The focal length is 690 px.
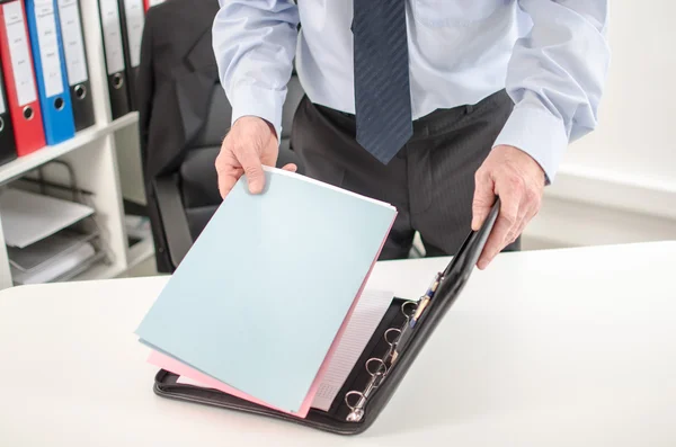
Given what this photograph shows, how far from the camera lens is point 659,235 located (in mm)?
2205

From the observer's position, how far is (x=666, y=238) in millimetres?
2203

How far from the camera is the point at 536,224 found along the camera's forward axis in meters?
2.38

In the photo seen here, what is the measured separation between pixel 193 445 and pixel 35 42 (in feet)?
3.93

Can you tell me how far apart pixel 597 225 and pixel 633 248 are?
44.2 inches

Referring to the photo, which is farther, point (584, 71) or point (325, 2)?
point (325, 2)

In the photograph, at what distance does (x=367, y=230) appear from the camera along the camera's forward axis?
946 mm

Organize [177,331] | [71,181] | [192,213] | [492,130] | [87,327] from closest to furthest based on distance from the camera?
[177,331] → [87,327] → [492,130] → [192,213] → [71,181]

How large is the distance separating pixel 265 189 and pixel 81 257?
1.18 metres

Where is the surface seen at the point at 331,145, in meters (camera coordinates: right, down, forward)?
(-0.01, -0.15, 1.32)

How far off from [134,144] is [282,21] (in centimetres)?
109

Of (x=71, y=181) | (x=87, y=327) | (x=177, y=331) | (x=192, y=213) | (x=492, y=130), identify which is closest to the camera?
(x=177, y=331)

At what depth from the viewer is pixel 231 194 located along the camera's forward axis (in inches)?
39.8

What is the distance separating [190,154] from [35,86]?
0.41m

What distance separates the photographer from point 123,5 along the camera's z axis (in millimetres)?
1848

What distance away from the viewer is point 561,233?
236 cm

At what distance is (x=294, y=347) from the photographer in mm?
862

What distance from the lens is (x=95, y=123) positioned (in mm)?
1918

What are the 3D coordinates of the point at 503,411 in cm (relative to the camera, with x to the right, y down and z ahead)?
(21, 24, 89)

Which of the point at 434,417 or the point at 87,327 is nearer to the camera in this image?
the point at 434,417

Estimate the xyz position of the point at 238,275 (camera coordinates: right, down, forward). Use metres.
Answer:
(-0.13, 0.07, 0.92)

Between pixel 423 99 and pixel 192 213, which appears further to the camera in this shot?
pixel 192 213

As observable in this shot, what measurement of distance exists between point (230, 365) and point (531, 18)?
29.0 inches
